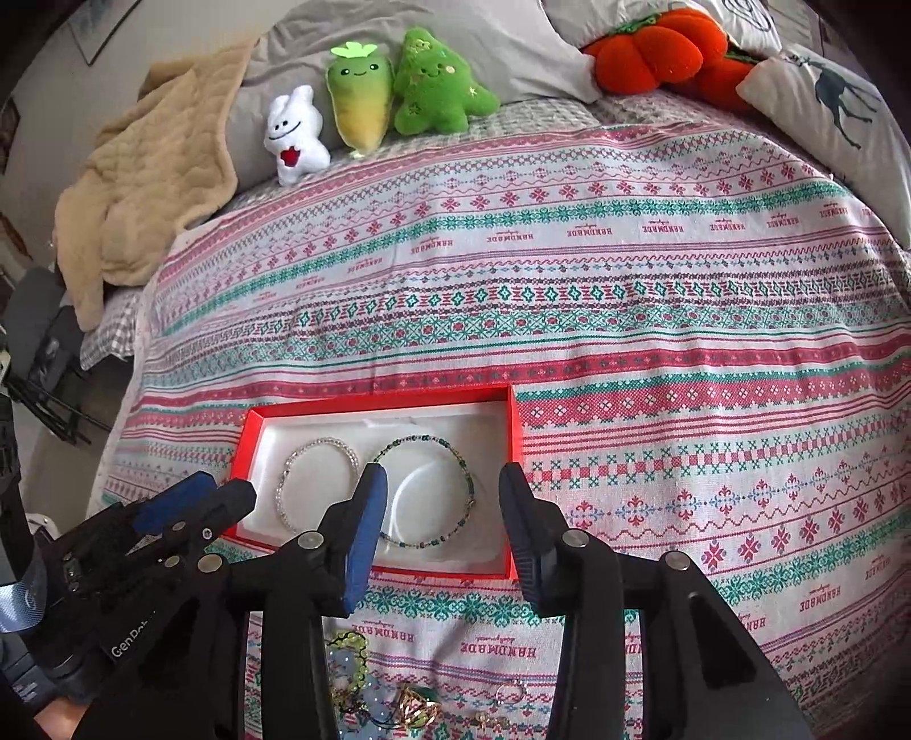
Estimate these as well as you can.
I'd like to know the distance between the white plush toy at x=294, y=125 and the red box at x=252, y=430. 22.0 in
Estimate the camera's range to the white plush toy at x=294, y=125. 17.8 in
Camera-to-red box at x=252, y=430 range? 8.7 in
